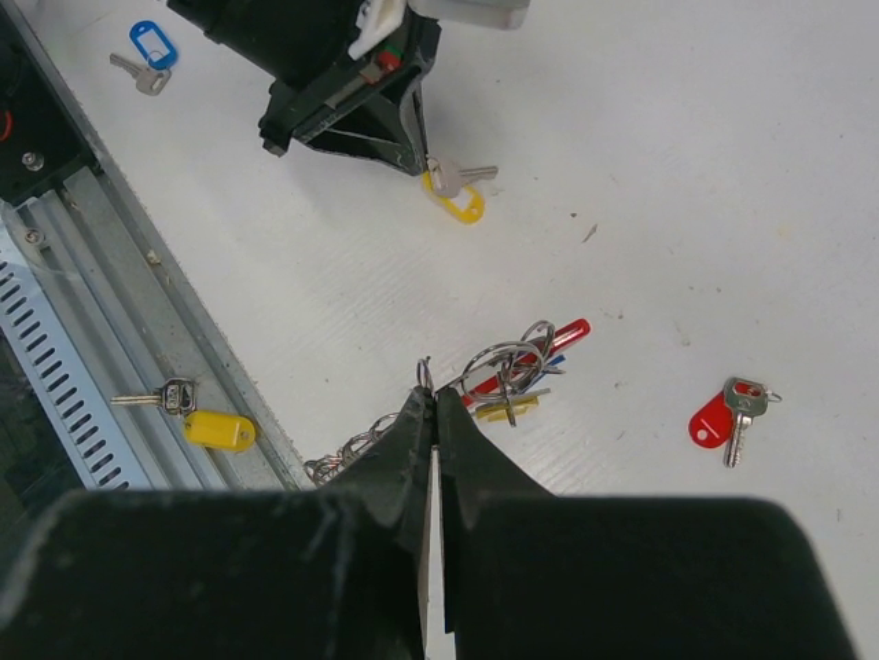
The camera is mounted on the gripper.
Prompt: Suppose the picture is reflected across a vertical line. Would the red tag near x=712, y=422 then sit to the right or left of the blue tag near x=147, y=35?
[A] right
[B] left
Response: B

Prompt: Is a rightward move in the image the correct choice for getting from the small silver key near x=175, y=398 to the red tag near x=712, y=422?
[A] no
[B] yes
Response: B

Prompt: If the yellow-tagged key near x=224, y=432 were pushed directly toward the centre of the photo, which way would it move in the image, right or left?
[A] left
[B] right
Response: B

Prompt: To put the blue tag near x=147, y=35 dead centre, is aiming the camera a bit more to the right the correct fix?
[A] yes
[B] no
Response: B

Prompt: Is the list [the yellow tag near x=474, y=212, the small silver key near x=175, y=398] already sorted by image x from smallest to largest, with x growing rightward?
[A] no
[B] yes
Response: A

